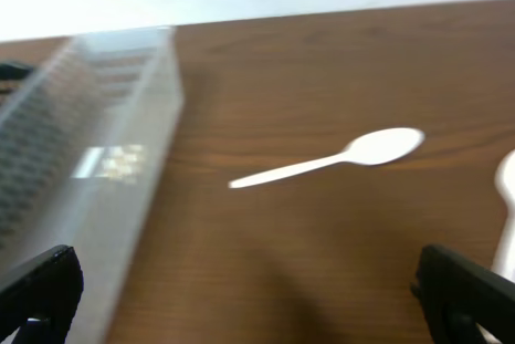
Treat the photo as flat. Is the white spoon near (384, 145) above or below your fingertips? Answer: Above.
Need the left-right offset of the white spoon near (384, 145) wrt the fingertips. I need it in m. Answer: Right 0.129 meters.
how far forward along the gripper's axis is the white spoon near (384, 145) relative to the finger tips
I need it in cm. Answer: Around 22.9 centimeters.
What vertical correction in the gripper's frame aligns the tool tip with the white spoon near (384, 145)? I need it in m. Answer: Down 0.068 meters.
